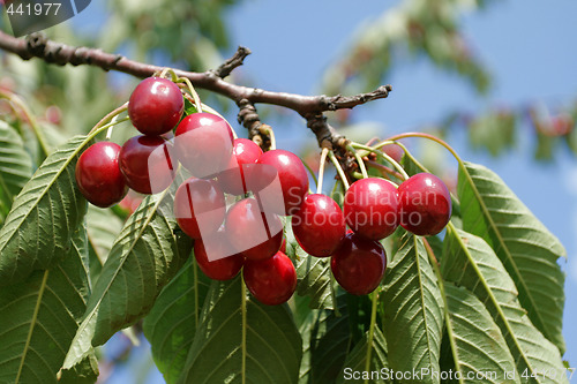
What distance is there between the red cherry near x=285, y=179 and the cluster of red cherries near x=253, y=198, in inches?
Around 0.5 in.

Compute the real length of the cluster of red cherries near x=253, y=198. [inches]
Around 5.0 in.

How broad is the red cherry near x=285, y=179, in inches?
Around 0.9 in.

